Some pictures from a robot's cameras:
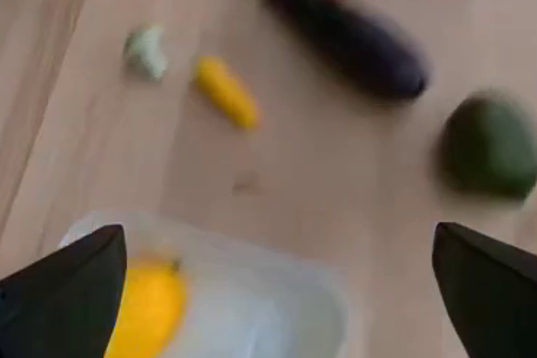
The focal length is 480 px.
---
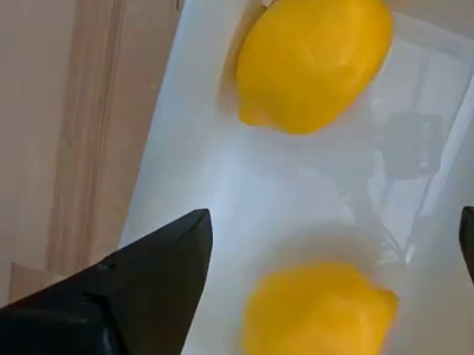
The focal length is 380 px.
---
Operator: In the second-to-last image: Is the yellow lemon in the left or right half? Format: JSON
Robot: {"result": "left"}
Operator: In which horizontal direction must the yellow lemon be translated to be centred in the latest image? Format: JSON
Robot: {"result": "left"}
